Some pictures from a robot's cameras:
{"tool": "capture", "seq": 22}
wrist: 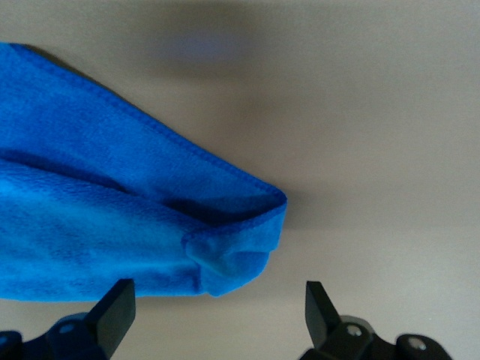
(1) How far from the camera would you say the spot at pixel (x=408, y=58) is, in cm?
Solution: 15.1 cm
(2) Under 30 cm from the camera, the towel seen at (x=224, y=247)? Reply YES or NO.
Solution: YES
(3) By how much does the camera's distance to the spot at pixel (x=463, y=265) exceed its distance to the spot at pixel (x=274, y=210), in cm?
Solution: 8.1 cm
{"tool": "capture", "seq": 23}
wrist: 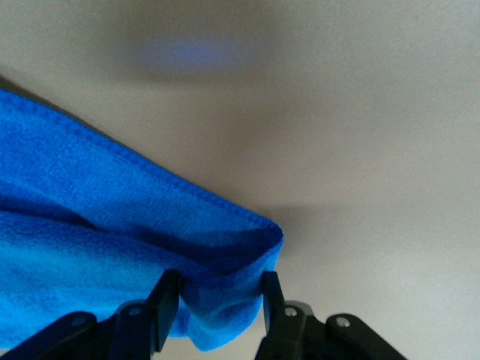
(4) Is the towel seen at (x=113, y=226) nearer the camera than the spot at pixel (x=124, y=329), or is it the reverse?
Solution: the spot at pixel (x=124, y=329)
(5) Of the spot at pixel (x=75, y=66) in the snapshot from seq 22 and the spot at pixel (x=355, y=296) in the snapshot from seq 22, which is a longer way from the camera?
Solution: the spot at pixel (x=355, y=296) in the snapshot from seq 22
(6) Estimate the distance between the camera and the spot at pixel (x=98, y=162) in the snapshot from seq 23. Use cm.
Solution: 12.9 cm
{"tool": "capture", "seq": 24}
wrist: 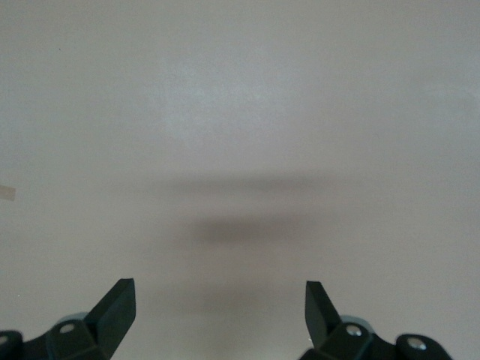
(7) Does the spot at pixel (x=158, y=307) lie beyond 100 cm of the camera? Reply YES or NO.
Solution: NO
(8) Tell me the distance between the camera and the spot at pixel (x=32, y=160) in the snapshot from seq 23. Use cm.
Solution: 12.4 cm
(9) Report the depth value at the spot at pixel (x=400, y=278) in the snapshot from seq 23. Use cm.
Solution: 20.6 cm
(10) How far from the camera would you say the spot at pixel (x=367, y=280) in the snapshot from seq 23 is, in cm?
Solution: 20.3 cm
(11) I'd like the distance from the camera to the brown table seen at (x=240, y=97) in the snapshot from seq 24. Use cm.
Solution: 48.6 cm
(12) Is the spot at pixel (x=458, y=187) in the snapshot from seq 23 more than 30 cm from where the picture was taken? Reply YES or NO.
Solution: NO
